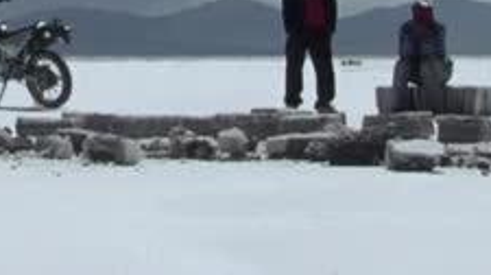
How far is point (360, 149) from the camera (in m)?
10.383
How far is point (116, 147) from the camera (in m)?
10.320
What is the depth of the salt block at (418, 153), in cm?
988.7
